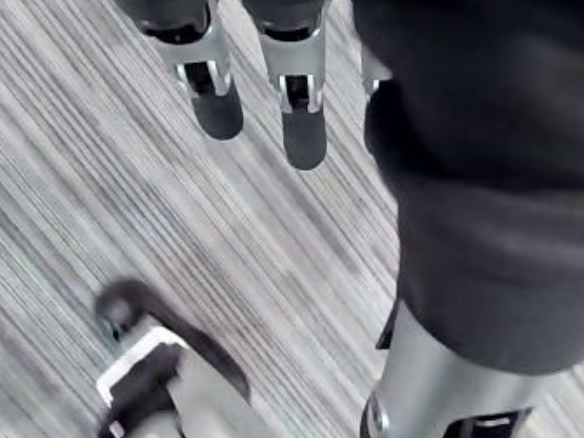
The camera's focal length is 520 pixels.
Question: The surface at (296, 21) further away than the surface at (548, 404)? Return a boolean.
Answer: false

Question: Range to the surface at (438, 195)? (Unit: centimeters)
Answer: 7.3

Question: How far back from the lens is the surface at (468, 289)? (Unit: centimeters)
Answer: 8.1

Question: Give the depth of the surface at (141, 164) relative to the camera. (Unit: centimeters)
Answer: 61.1

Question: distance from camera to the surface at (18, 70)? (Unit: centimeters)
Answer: 61.0

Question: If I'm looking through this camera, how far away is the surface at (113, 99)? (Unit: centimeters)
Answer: 61.2

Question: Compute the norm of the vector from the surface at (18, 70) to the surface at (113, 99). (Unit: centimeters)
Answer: 9.8

